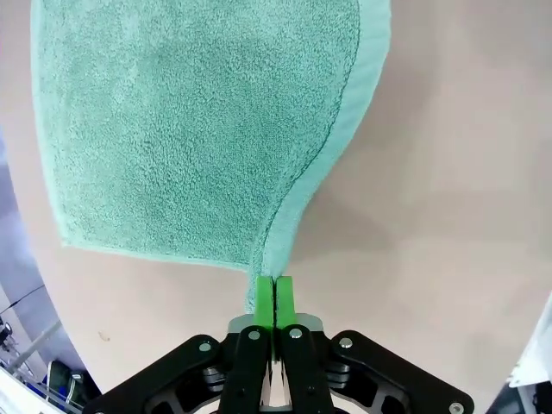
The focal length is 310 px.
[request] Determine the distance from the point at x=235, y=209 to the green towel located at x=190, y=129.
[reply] I get 6.8 centimeters.
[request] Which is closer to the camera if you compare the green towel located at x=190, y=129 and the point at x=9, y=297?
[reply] Should be the green towel located at x=190, y=129.
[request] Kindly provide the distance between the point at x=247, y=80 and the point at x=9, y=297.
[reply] approx 339.1 centimeters
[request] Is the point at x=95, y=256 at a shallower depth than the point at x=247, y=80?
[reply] No
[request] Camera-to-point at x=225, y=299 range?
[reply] It's 27.0 centimeters away.
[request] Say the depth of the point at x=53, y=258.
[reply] 32.4 centimeters.
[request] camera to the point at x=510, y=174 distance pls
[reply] 17.4 centimeters, roughly.
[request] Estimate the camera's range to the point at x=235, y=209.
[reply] Maybe 23.3 centimeters.
